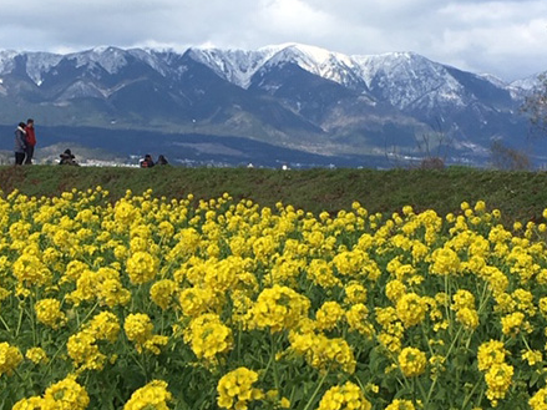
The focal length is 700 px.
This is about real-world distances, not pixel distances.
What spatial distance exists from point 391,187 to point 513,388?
890 inches

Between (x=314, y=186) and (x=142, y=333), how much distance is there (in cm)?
2445

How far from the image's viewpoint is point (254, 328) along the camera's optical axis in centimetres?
624

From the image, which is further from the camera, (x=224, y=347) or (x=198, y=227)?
(x=198, y=227)

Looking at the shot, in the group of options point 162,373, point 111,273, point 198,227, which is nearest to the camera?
point 162,373

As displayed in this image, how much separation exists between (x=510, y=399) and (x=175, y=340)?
9.45 ft

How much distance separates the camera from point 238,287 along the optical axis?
660 centimetres

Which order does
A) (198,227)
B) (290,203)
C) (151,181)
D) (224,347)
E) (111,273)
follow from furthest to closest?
1. (151,181)
2. (290,203)
3. (198,227)
4. (111,273)
5. (224,347)

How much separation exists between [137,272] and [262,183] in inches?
968

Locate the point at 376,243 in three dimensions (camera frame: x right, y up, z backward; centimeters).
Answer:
(182, -68, -1247)

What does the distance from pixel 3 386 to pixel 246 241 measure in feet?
21.3

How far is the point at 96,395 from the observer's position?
214 inches

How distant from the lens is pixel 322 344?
15.8 feet

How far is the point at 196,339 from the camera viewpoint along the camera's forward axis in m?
4.88

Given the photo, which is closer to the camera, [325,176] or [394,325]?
[394,325]

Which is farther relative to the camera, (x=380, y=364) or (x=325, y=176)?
(x=325, y=176)

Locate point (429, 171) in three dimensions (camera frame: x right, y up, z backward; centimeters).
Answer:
(647, 140, -2960)

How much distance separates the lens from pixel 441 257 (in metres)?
8.38

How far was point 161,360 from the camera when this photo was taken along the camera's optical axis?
5984 millimetres

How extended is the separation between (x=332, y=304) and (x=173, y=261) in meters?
4.01

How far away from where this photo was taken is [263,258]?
980 cm

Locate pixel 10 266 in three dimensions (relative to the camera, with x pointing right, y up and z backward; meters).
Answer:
(-3.69, -0.86, -9.66)

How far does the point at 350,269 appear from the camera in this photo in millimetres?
8491
